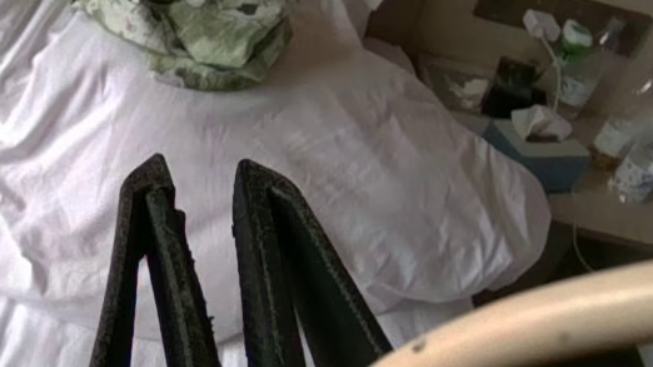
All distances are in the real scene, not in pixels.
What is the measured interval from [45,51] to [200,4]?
17.9cm

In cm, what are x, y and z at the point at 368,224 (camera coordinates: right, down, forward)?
(4.4, 4.9, 97.6)

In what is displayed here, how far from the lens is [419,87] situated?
114.1 centimetres

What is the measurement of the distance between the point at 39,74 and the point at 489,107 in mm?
1045

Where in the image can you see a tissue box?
(537, 154)

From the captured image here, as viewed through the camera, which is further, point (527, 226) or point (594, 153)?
point (594, 153)

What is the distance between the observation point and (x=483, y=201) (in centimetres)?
109.5

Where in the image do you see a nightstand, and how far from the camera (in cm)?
[611,216], 162.6 cm

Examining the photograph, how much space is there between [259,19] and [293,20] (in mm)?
186

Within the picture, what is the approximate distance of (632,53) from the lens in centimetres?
184.2

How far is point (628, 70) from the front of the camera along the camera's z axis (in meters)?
1.86

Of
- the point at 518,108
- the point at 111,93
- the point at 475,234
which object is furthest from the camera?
the point at 518,108

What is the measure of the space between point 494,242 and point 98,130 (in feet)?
1.73

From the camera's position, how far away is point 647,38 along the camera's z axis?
6.006 ft

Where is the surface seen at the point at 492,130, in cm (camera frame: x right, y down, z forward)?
(29.4, -9.5, 159.4)

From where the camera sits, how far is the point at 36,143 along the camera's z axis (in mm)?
859

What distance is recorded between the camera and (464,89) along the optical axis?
1.73 meters

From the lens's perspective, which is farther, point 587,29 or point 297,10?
point 587,29

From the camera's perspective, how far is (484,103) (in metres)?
1.70
